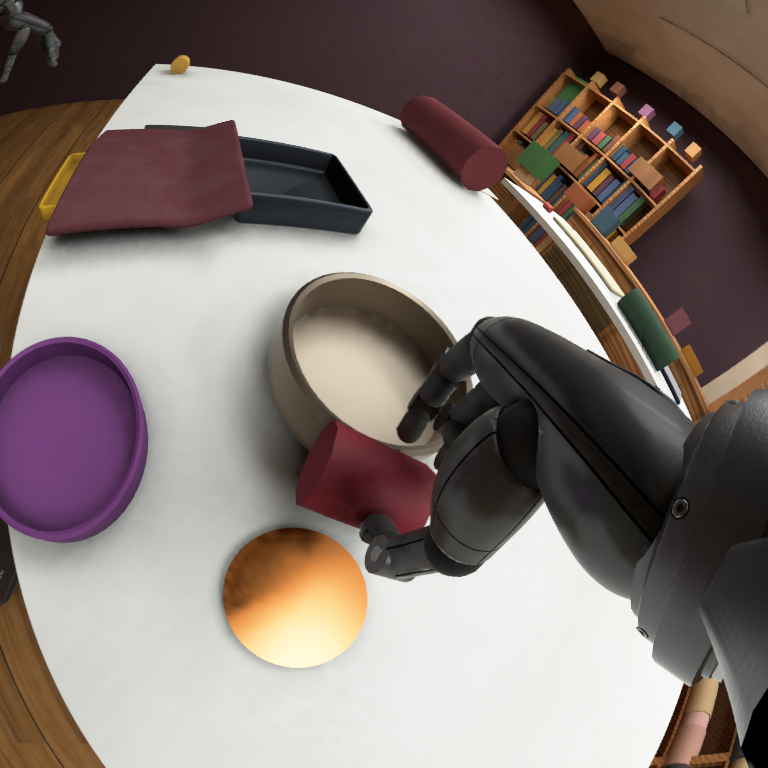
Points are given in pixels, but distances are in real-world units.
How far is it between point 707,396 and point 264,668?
14.296 ft

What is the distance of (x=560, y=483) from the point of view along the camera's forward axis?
6.4 centimetres

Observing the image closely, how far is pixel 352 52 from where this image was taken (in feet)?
6.64

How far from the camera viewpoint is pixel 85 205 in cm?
19.1

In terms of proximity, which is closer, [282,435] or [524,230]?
[282,435]

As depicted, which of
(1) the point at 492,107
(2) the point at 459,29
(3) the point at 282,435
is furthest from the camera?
(1) the point at 492,107

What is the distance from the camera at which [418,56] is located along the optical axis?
2.22m

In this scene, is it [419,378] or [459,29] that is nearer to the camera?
[419,378]

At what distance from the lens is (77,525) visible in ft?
0.42

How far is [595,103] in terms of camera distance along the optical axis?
2442 millimetres

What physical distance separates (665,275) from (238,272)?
14.044ft

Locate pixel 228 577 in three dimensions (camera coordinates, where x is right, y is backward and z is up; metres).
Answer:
(-0.097, -0.165, -0.120)

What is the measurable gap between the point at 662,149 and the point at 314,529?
4214 mm

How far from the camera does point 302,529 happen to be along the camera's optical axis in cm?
20.6

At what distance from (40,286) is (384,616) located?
1.324 ft

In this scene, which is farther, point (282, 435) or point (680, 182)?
point (680, 182)

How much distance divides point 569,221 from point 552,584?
10.254 feet

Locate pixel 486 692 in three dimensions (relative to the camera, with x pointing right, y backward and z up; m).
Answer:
(0.093, -0.195, -0.279)

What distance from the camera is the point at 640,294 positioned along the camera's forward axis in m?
1.29

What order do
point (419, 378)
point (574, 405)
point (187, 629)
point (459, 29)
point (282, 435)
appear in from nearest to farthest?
point (574, 405) < point (187, 629) < point (282, 435) < point (419, 378) < point (459, 29)

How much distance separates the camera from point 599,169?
259.2 centimetres

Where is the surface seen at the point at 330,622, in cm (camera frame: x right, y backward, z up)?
(-3.6, -17.9, -16.0)
